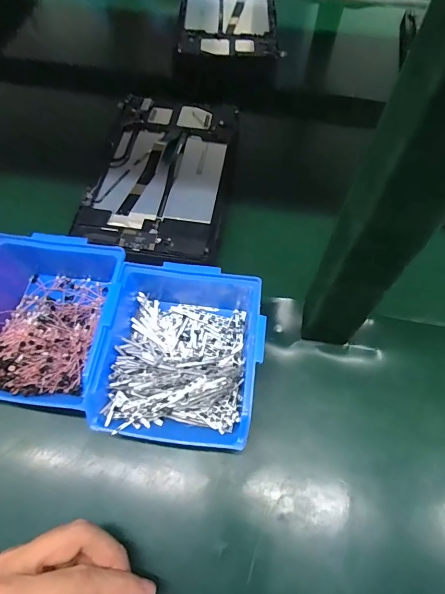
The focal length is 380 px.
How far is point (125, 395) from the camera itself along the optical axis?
0.315m

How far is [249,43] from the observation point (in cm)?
57.6

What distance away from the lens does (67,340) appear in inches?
12.88

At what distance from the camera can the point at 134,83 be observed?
1.107m

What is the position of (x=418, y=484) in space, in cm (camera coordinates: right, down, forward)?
(15.9, 15.2, 30.8)

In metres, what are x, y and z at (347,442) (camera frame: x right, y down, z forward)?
(0.105, 0.122, 0.321)

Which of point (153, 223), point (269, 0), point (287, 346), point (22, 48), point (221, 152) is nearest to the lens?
point (287, 346)

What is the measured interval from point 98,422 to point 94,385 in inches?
1.20

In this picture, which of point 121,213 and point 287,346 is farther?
point 121,213

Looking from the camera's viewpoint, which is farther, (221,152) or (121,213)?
(221,152)

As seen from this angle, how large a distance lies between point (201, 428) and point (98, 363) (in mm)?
95

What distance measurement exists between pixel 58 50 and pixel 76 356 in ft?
3.729

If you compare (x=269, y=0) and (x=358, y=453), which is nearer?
(x=358, y=453)

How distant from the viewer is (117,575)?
0.785ft

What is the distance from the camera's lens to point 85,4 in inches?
42.96

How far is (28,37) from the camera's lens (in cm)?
101.0

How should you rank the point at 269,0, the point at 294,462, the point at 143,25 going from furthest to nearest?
the point at 143,25 → the point at 269,0 → the point at 294,462

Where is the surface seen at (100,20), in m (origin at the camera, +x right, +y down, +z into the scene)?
(-0.365, -0.826, 1.139)

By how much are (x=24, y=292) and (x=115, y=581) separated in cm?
26.3

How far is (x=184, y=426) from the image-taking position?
0.996ft

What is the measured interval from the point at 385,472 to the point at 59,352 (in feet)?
0.940

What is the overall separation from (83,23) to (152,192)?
3.342 ft

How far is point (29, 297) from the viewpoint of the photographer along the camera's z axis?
371mm
